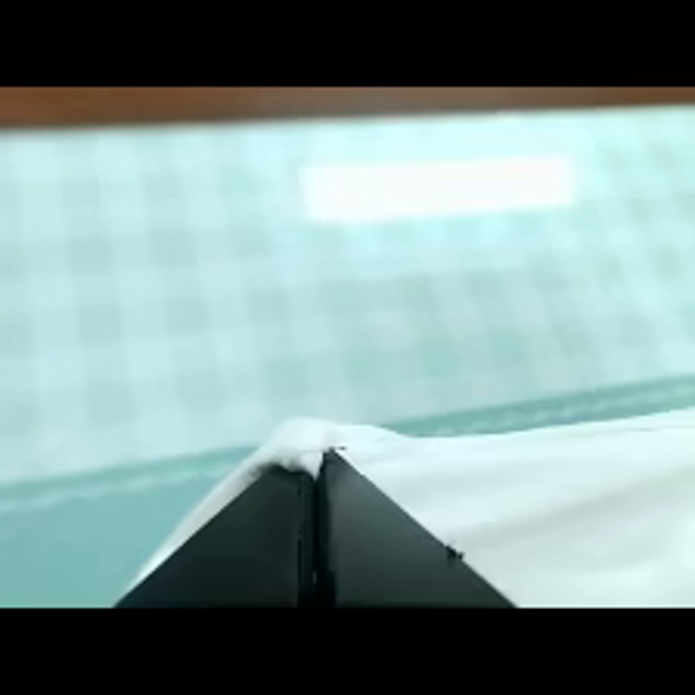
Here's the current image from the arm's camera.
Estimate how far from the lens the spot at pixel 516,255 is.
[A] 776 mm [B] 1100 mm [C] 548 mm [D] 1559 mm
A
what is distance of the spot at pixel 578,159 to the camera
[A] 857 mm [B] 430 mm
A
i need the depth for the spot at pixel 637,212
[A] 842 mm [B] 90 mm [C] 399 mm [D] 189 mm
A
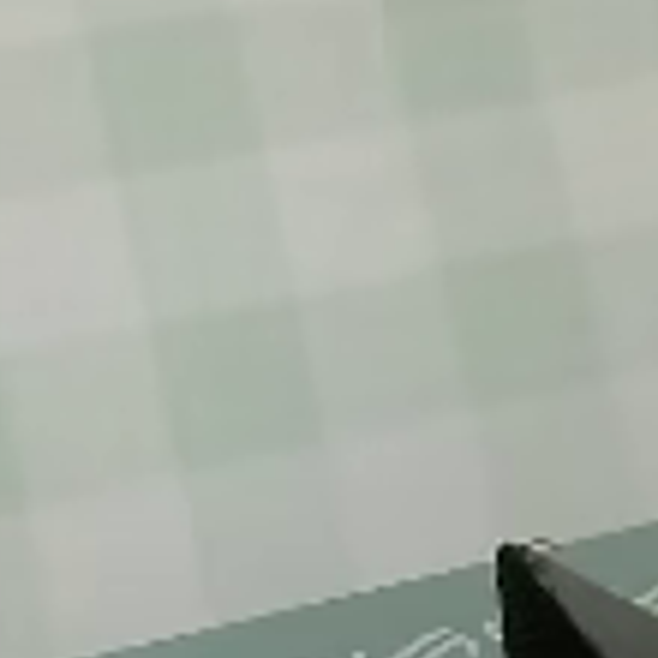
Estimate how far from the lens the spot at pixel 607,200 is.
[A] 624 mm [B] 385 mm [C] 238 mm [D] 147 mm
B
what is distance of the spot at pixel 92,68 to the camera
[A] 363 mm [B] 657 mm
A
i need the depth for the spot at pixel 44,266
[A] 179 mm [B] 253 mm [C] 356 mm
C
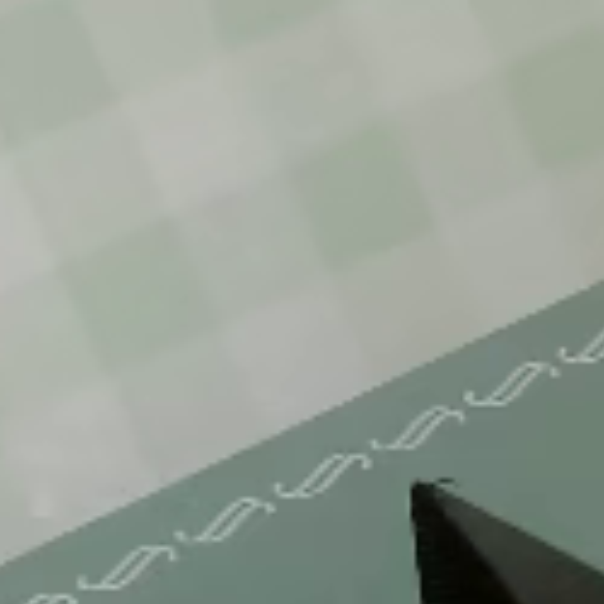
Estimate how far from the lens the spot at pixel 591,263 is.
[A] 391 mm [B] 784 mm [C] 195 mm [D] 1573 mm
A
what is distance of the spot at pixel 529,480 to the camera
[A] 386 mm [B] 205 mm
A
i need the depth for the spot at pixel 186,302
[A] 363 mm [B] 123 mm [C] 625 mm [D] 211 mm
A
